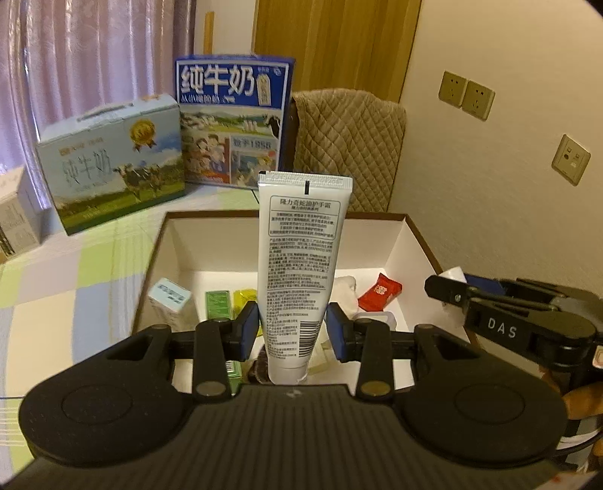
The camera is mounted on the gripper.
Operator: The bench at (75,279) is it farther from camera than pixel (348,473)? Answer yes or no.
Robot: yes
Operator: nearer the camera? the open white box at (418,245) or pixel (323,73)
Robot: the open white box at (418,245)
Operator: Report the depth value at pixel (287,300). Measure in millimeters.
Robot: 138 mm
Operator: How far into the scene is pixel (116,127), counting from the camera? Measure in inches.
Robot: 15.0 in
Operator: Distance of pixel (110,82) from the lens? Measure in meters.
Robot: 0.980 m
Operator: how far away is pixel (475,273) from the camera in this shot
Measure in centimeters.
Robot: 71.1 cm
